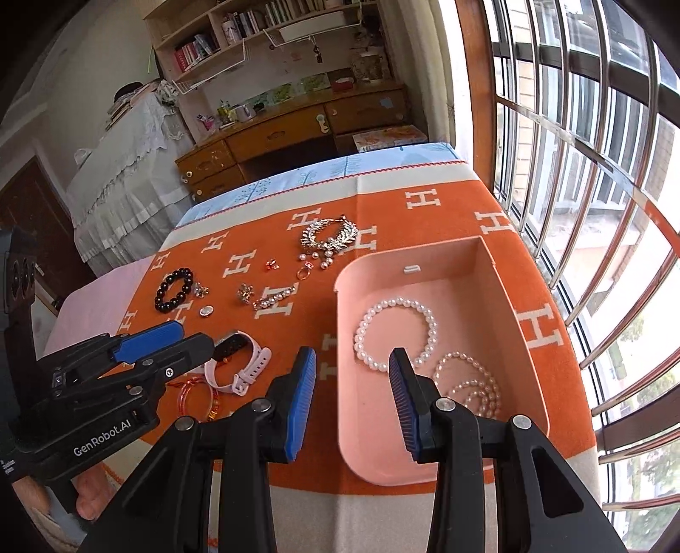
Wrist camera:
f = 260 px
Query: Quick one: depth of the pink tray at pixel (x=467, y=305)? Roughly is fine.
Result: 22 cm.
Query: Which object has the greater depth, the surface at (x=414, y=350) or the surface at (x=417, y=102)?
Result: The surface at (x=417, y=102).
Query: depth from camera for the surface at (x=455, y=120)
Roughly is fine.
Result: 51 cm.
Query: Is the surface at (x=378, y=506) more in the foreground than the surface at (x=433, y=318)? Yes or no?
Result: Yes.
